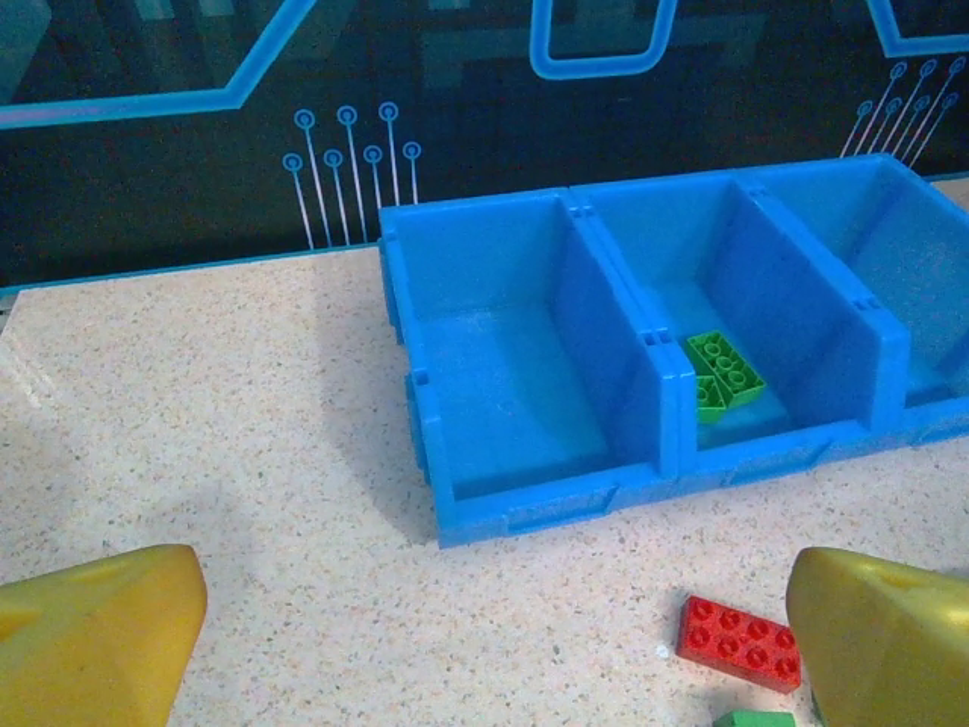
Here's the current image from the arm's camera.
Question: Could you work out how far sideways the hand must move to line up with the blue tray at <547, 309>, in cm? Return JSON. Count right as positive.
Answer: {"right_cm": 5}

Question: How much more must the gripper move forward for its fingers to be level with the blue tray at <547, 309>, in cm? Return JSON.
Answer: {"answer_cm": 43}

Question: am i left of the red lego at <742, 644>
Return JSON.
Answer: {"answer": true}

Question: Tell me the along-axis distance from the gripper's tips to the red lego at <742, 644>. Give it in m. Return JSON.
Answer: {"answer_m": 0.16}

